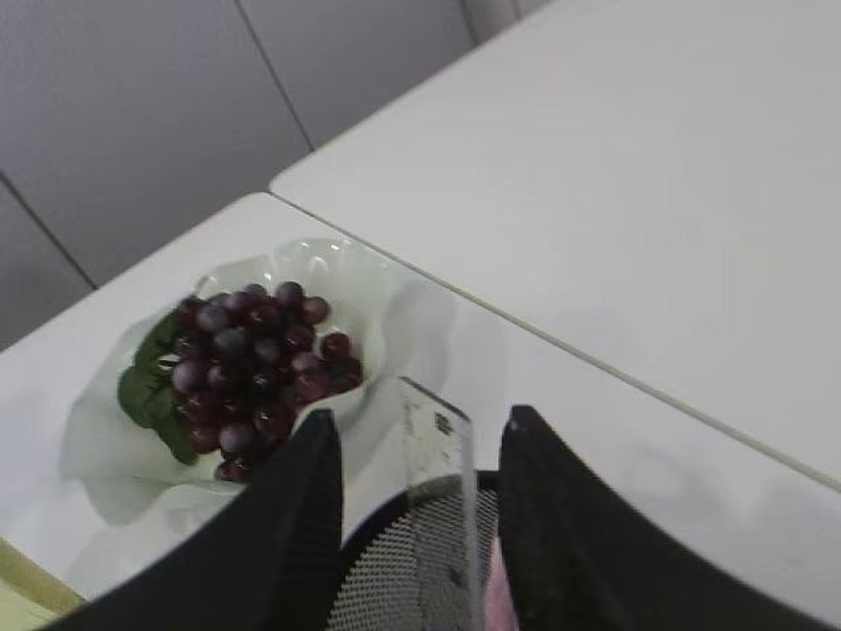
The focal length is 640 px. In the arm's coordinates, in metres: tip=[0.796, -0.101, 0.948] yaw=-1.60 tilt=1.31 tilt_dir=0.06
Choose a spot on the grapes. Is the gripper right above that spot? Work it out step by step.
Grapes: pixel (250, 366)
Where the gripper would land: (500, 588)
Error right in the image ≈ -0.143 m
Error up in the image ≈ 0.181 m
Image right, in the arm's axes = (cos(yaw), sin(yaw)) = (cos(-1.60), sin(-1.60)) = (-0.029, -1.000)
Image up, in the arm's axes = (-sin(yaw), cos(yaw)) = (1.000, -0.029)
Move = error right × image right + error up × image up = -0.143 × (-0.029, -1.000) + 0.181 × (1.000, -0.029) = (0.185, 0.138) m
Goal = tip + move = (0.796, -0.101) + (0.185, 0.138) = (0.981, 0.037) m
Distance to move = √(0.185² + 0.138²) = 0.231 m
Lined up (within 0.02 m)? 0.231 ≥ 0.02, so no
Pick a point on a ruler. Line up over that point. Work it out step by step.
Ruler: pixel (440, 480)
Where the gripper would land: (500, 588)
Error right in the image ≈ -0.009 m
Error up in the image ≈ 0.019 m
Image right, in the arm's axes = (cos(yaw), sin(yaw)) = (cos(-1.60), sin(-1.60)) = (-0.029, -1.000)
Image up, in the arm's axes = (-sin(yaw), cos(yaw)) = (1.000, -0.029)
Move = error right × image right + error up × image up = -0.009 × (-0.029, -1.000) + 0.019 × (1.000, -0.029) = (0.019, 0.008) m
Goal = tip + move = (0.796, -0.101) + (0.019, 0.008) = (0.815, -0.093) m
Distance to move = √(0.019² + 0.008²) = 0.021 m
Lined up before moving (within 0.02 m)? 0.021 ≥ 0.02, so no
